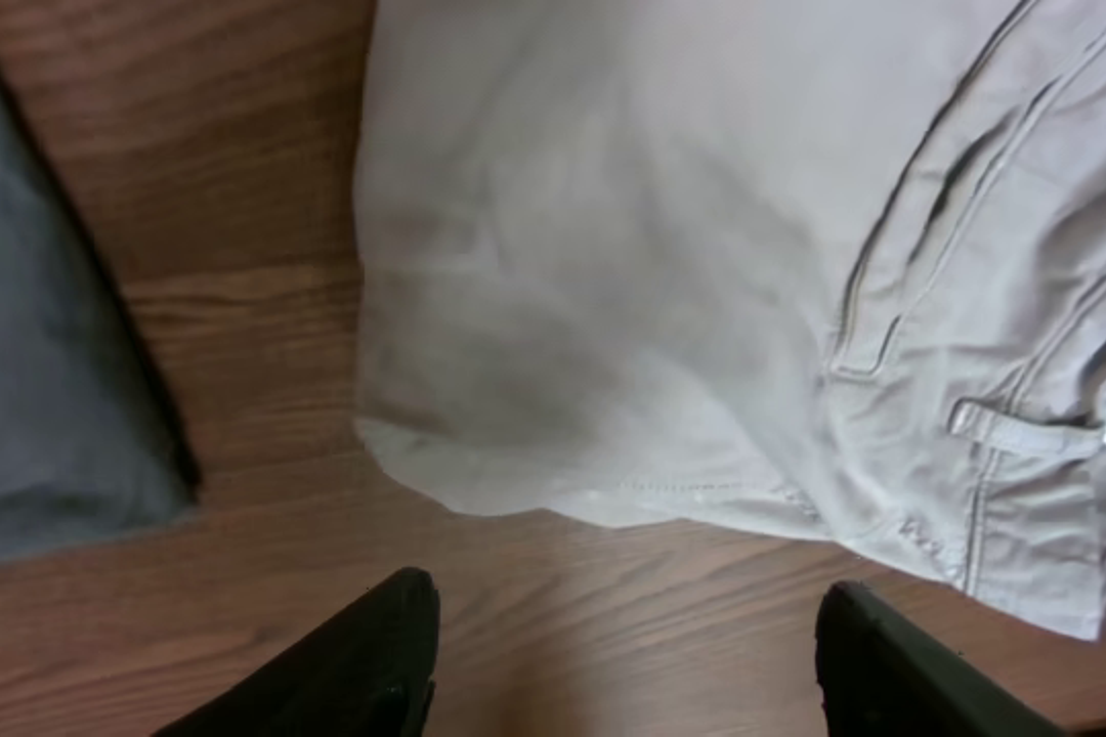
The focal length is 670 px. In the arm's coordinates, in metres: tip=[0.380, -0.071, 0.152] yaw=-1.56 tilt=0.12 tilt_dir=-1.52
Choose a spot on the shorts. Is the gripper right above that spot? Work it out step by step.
Shorts: pixel (652, 267)
Spot straight below the gripper: (585, 330)
Offset right in the picture ≈ 0.019 m
Offset up in the picture ≈ 0.018 m
Picture right, in the arm's axes = (cos(yaw), sin(yaw)) = (cos(-1.56), sin(-1.56)) = (0.011, -1.000)
Picture up, in the arm's axes = (-sin(yaw), cos(yaw)) = (1.000, 0.011)
Move = offset right × picture right + offset up × picture up = 0.019 × (0.011, -1.000) + 0.018 × (1.000, 0.011) = (0.018, -0.019) m
Goal = tip + move = (0.380, -0.071) + (0.018, -0.019) = (0.398, -0.090) m
Length of the move = √(0.018² + (-0.019)²) = 0.026 m
Lined up (within 0.02 m)? 0.026 ≥ 0.02, so no
